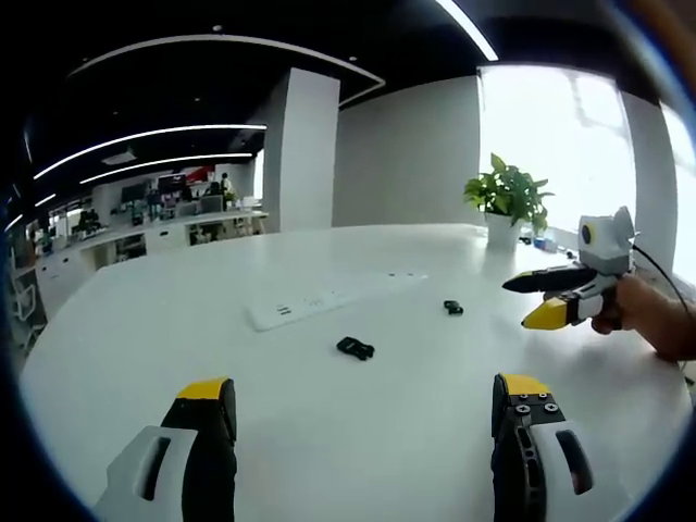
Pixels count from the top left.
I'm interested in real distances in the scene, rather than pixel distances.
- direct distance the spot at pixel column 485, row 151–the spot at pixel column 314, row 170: 1.8 m
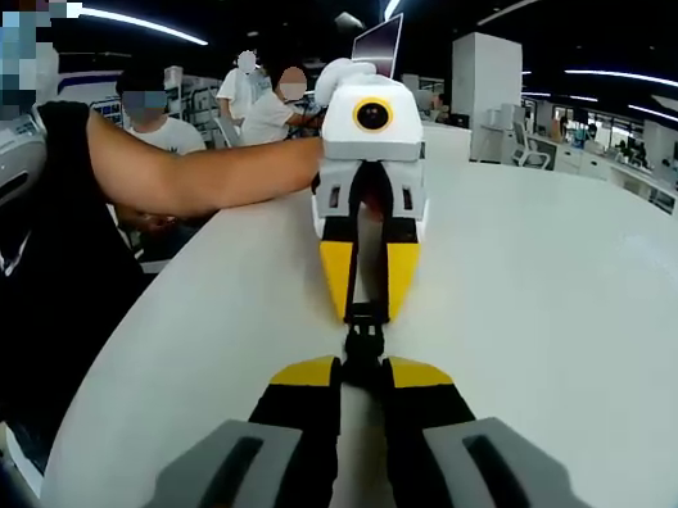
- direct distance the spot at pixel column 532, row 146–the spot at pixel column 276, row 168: 3.6 m
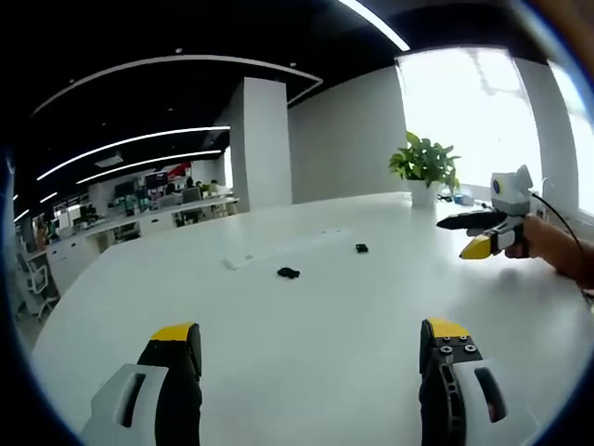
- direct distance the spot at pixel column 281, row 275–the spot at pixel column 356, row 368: 0.2 m
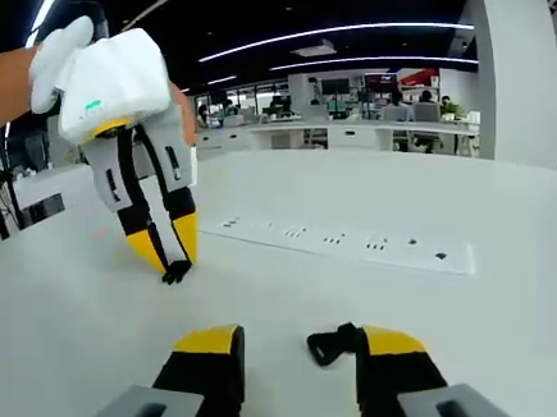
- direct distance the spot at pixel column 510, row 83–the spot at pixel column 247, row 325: 2.3 m
